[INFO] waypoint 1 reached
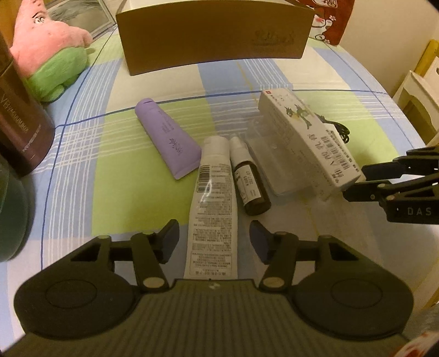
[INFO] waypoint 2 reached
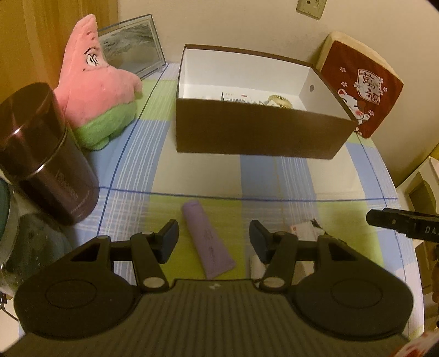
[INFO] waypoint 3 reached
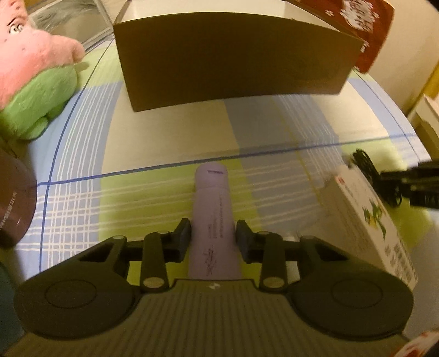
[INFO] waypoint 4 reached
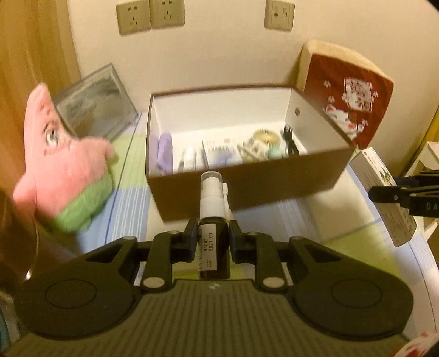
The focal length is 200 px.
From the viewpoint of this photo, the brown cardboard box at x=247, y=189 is 11.9 inches away.
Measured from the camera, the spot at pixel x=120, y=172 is 16.1 inches away.
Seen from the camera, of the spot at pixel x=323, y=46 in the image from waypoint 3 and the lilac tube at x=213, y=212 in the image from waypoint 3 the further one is the spot at pixel x=323, y=46 in the image from waypoint 3.
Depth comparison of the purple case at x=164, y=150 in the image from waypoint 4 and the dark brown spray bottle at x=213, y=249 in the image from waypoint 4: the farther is the purple case.
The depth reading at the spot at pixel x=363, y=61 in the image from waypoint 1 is 29.3 inches.
